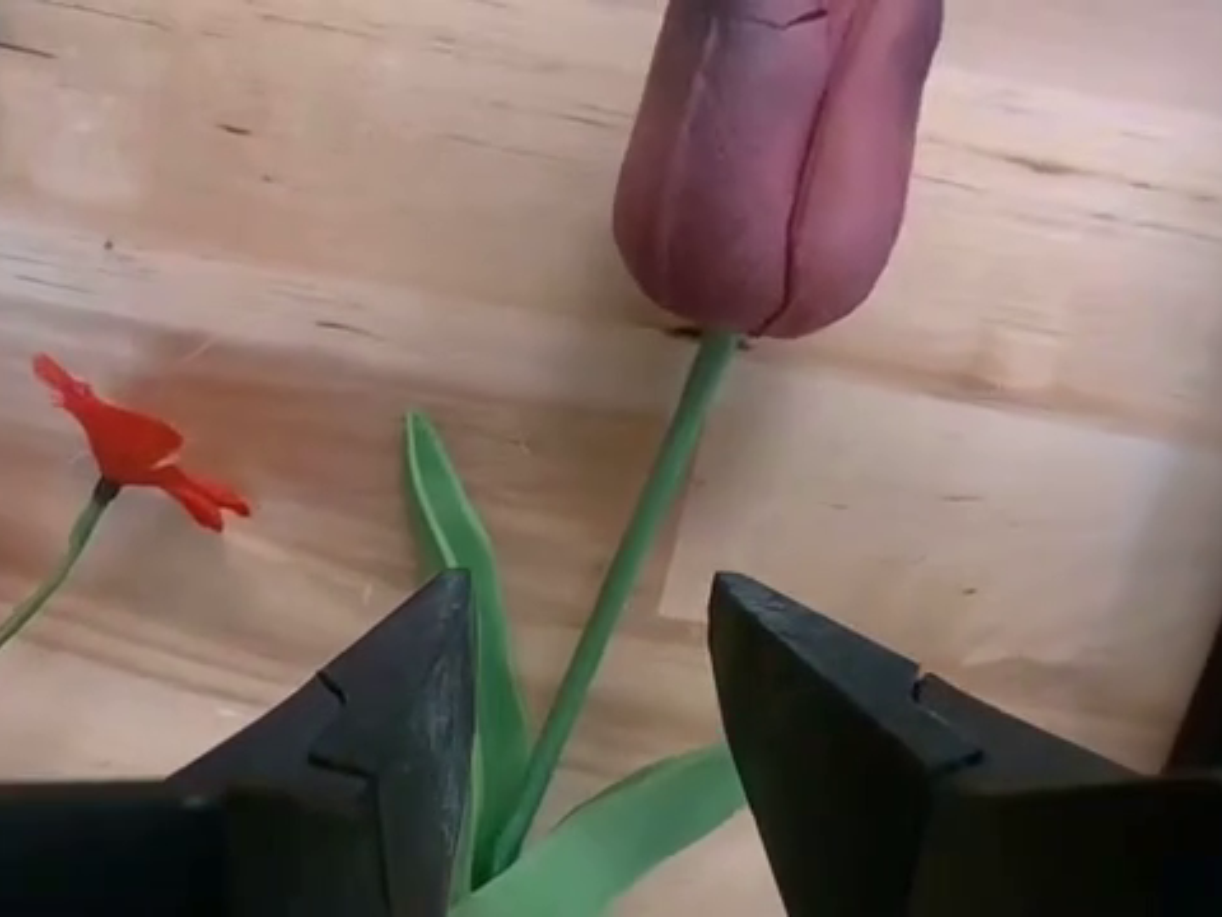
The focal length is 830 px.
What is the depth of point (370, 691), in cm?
7.1
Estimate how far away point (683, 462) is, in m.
0.128
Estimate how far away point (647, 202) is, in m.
0.097
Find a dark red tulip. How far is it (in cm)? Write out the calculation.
Location: (780, 154)
Endpoints: (636, 127), (908, 181)
Size in the image = √((908 - 636)² + (181 - 127)²) = 277 px
Real size ≈ 3.2 cm
Depth = focal length · real size / size in the image = 830 · 3.2 / 277 = 9.6 cm
